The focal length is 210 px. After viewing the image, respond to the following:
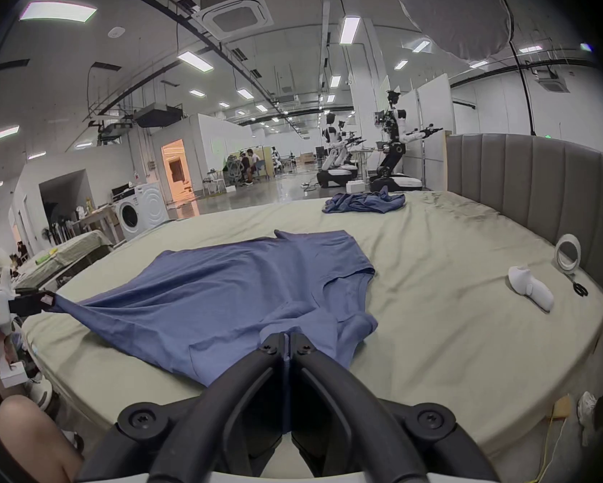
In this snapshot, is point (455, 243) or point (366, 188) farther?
point (366, 188)

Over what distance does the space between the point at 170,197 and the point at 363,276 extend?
8430mm

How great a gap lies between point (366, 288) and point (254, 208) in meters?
0.860

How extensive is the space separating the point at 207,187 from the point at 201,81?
4.238 m

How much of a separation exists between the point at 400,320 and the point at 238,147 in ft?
27.979

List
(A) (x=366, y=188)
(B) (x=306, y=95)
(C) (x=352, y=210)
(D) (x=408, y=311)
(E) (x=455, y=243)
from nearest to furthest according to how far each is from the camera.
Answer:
(D) (x=408, y=311) < (E) (x=455, y=243) < (C) (x=352, y=210) < (A) (x=366, y=188) < (B) (x=306, y=95)

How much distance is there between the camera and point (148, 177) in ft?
19.968

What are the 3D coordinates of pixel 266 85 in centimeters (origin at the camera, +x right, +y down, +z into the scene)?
(-129.0, -633.1, 672.8)

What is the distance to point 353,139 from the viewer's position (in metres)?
3.833

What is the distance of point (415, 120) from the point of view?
9.461ft

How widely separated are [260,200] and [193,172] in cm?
428.2

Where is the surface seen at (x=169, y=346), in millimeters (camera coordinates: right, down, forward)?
(-187, 149, 226)

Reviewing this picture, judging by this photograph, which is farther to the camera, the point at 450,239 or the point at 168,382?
the point at 450,239

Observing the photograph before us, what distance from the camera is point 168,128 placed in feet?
19.283

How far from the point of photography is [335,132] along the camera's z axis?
371.4 centimetres

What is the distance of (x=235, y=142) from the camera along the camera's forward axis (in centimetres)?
738.3

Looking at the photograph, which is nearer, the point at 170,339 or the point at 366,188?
the point at 170,339

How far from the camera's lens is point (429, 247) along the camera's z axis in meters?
0.456

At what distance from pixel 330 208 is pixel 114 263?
0.959 m

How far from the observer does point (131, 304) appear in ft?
1.050

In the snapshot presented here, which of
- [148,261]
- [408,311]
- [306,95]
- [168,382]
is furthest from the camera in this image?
[306,95]

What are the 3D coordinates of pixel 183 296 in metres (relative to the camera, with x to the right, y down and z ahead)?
(-0.230, 0.106, 0.348)

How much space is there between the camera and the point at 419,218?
64.9cm
